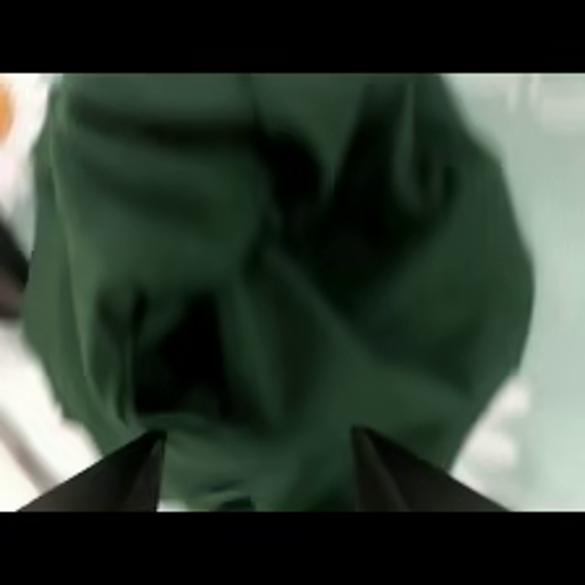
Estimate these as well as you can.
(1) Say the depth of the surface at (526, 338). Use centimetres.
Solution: 20.2 cm
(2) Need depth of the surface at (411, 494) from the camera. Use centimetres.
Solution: 14.5 cm
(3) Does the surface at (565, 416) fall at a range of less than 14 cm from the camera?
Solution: No
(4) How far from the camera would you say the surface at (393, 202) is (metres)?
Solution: 0.225 m
